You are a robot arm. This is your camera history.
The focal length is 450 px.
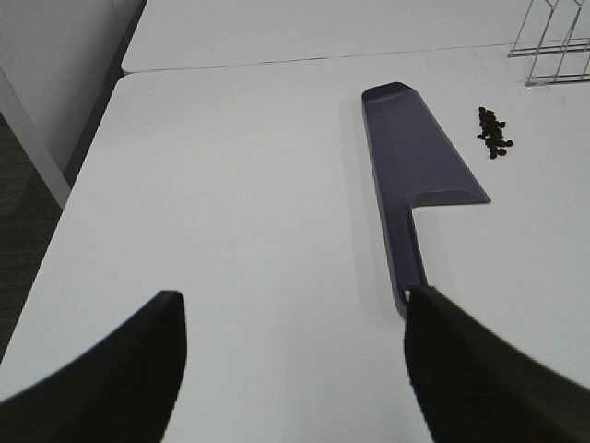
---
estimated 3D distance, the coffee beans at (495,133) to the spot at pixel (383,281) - 25.6 cm
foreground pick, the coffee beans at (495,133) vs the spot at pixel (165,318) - The spot at pixel (165,318)
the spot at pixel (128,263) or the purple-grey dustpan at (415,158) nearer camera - The spot at pixel (128,263)
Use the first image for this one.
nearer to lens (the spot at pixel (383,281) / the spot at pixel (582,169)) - The spot at pixel (383,281)
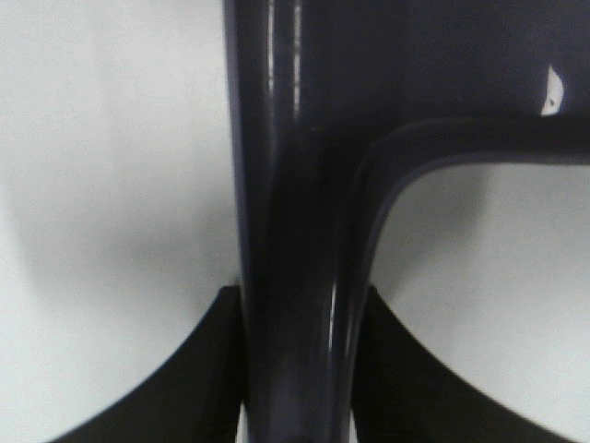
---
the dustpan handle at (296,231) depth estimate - 11.7 cm
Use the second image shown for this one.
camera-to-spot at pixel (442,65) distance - 10.2 cm
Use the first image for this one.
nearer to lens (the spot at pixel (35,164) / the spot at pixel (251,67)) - The spot at pixel (35,164)
